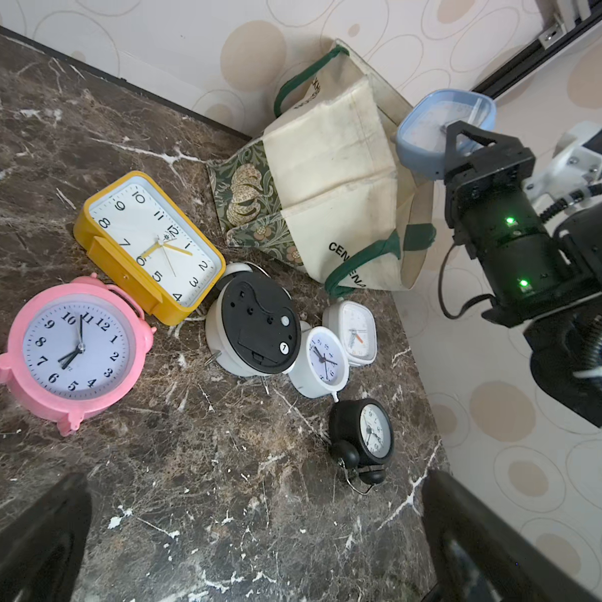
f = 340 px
The gripper's vertical error to the canvas bag seen at (330, 172), expressed in its own frame, is 0.031 m up.
In the gripper frame, the vertical correction needed to align with the light blue alarm clock seen at (441, 130) is 0.077 m up.
The straight-line distance between the gripper tips and the pink clock seen at (75, 349) is 0.244 m.
The left/right displacement of the light blue alarm clock seen at (441, 130) relative to the tool tip is 0.209 m to the right.
The canvas bag seen at (330, 172) has a depth from the camera of 0.425 m.
Measured against the claw, the canvas bag seen at (330, 172) lies right.
The approach depth from the fingertips to the light blue alarm clock seen at (441, 130) is about 0.357 m.
